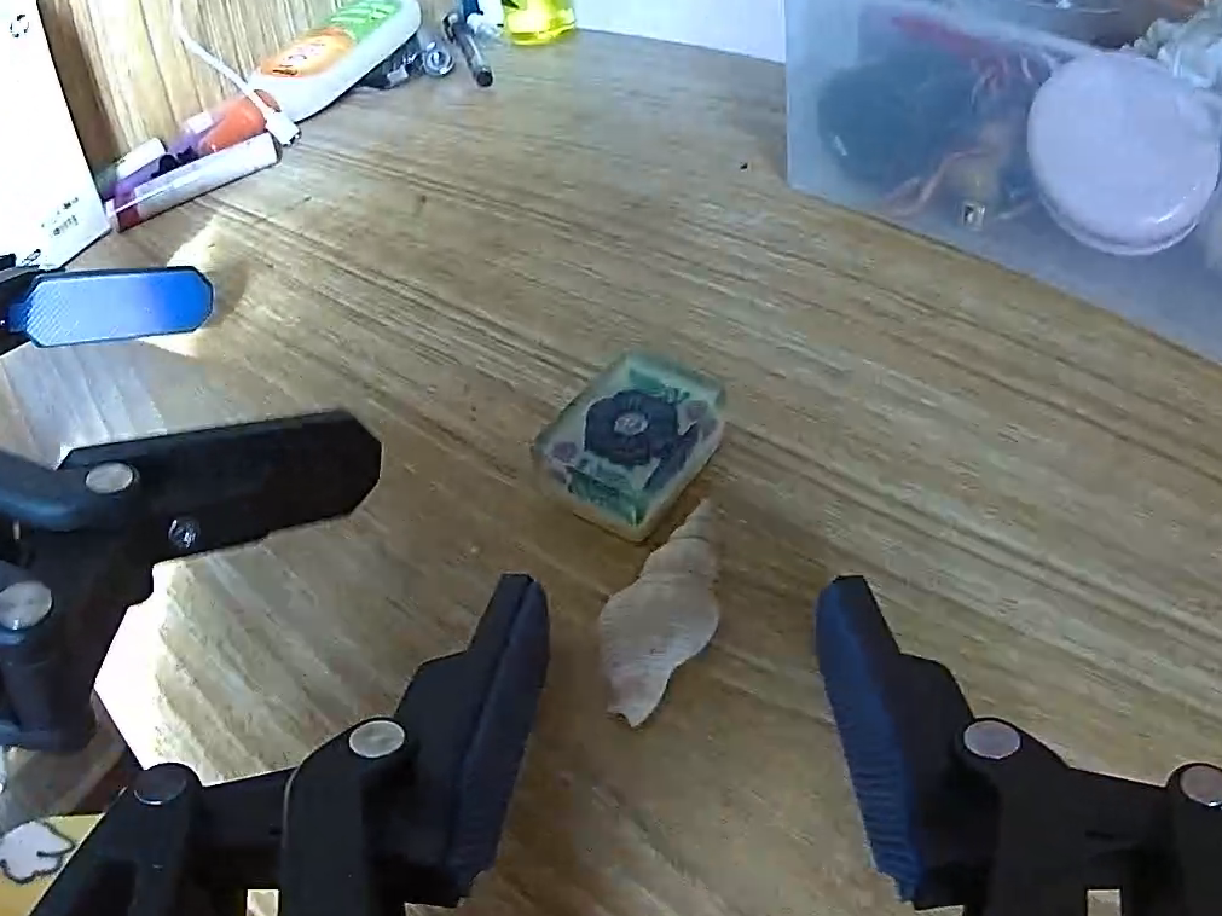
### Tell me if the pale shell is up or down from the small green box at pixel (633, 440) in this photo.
Down.

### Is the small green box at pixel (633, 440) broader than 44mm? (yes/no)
No.

